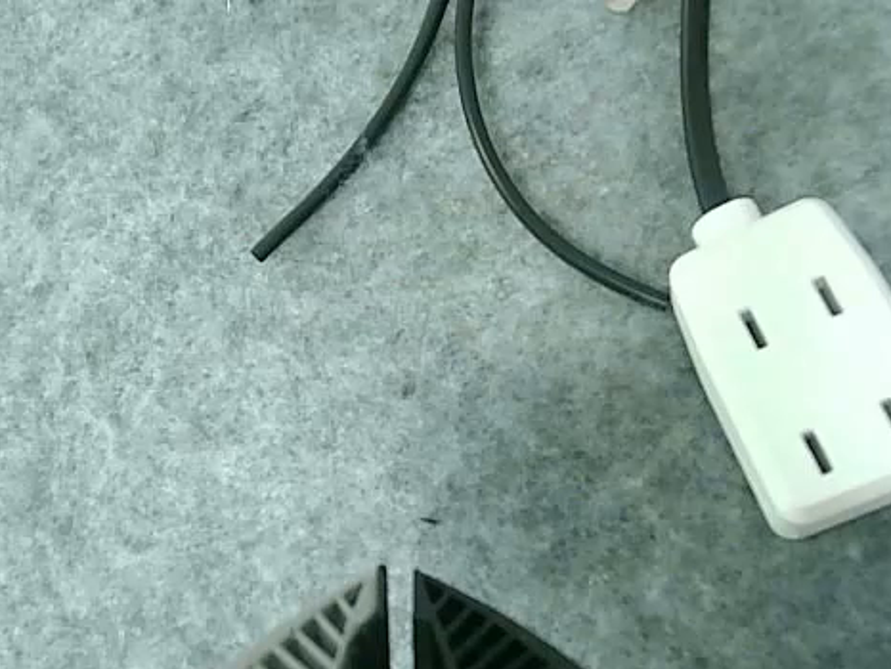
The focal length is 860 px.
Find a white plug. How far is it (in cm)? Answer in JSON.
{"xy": [846, 421], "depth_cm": 12.9}
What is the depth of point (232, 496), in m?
0.180
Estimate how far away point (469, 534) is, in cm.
16.5
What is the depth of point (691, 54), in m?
0.160
